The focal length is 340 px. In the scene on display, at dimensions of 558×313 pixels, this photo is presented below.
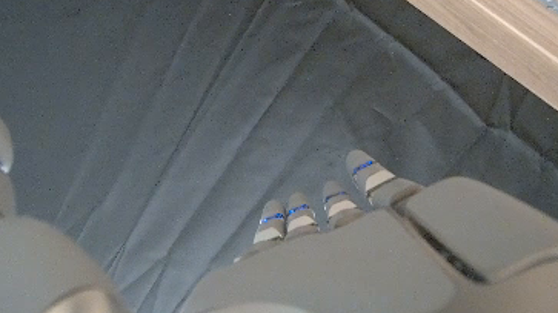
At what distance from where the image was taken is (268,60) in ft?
1.930

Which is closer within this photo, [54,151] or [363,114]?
[363,114]

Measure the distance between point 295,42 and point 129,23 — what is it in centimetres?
31.6

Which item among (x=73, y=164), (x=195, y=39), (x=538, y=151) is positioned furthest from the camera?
(x=73, y=164)

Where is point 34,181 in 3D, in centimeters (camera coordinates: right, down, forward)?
(-53.0, 5.0, 76.3)

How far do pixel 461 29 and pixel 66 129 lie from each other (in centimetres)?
74.1

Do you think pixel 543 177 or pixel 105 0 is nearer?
pixel 543 177

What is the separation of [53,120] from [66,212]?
0.183 metres

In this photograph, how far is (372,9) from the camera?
533mm

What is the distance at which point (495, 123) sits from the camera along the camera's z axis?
1.697 feet

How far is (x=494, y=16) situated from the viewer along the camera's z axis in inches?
13.84

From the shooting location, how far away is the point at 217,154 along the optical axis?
64.2 cm

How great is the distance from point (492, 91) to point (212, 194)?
0.497m

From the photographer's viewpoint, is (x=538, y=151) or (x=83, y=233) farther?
(x=83, y=233)

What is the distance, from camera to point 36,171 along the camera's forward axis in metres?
0.757

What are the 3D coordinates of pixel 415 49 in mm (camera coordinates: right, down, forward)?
(214, -153, 528)

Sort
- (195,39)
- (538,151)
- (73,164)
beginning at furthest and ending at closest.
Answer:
(73,164) → (195,39) → (538,151)

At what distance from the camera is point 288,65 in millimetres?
581

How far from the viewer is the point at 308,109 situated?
586mm

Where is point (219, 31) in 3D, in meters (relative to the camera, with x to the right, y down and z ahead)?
(-0.104, -0.201, 0.601)

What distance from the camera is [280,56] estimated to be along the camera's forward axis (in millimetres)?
581

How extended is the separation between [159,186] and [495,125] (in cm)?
60.0

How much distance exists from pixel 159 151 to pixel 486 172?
575 millimetres
